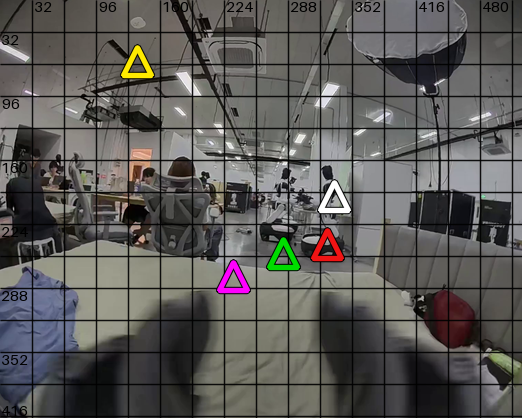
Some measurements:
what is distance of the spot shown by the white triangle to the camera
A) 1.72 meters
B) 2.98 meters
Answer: B
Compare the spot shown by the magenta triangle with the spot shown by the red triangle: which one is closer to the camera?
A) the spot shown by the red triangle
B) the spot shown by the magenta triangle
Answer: B
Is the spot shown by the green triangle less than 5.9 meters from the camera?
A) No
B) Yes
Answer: B
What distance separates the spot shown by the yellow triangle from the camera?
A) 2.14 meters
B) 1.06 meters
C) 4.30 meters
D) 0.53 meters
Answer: C
